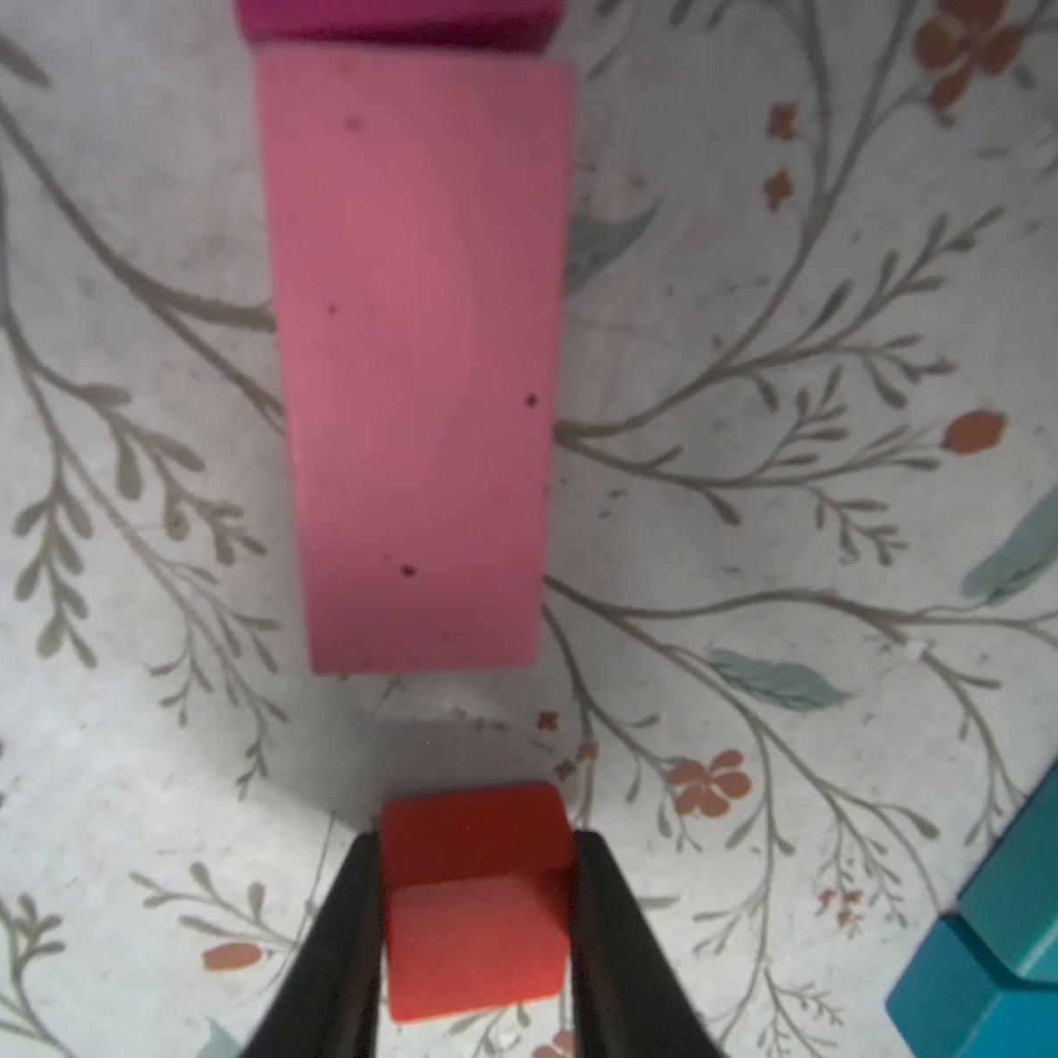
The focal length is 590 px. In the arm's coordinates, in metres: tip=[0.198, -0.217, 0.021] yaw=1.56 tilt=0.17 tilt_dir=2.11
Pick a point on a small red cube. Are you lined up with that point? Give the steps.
Small red cube: pixel (474, 916)
Where the gripper would land: (469, 863)
Gap right in the picture ≈ 0.000 m
Gap up in the picture ≈ -0.001 m
Picture right, in the arm's axes = (cos(yaw), sin(yaw)) = (cos(1.56), sin(1.56)) = (0.011, 1.000)
Picture up, in the arm's axes = (-sin(yaw), cos(yaw)) = (-1.000, 0.011)
Move = gap right * picture right + gap up * picture up = 0.000 * (0.011, 1.000) + (-0.001) * (-1.000, 0.011) = (0.001, 0.000) m
Target = tip + move = (0.198, -0.217) + (0.001, 0.000) = (0.199, -0.217) m
Distance to move = sqrt(0.001^2 + 0.000^2) = 0.001 m
Lined up (within 0.02 m)? 0.001 < 0.02, so yes
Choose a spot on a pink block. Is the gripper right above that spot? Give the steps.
Pink block: pixel (416, 366)
Where the gripper would land: (469, 863)
Gap right in the picture ≈ -0.006 m
Gap up in the picture ≈ 0.074 m
Picture right, in the arm's axes = (cos(yaw), sin(yaw)) = (cos(1.56), sin(1.56)) = (0.011, 1.000)
Picture up, in the arm's axes = (-sin(yaw), cos(yaw)) = (-1.000, 0.011)
Move = gap right * picture right + gap up * picture up = -0.006 * (0.011, 1.000) + 0.074 * (-1.000, 0.011) = (-0.074, -0.005) m
Target = tip + move = (0.198, -0.217) + (-0.074, -0.005) = (0.124, -0.222) m
Distance to move = sqrt((-0.074)^2 + (-0.005)^2) = 0.074 m
Lined up (within 0.02 m)? 0.074 >= 0.02, so no
